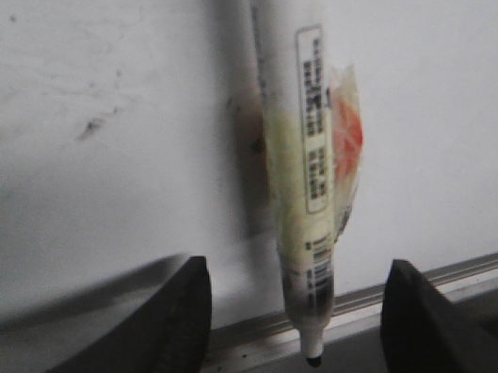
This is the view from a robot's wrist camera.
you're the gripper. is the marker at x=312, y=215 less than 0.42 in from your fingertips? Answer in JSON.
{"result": false}
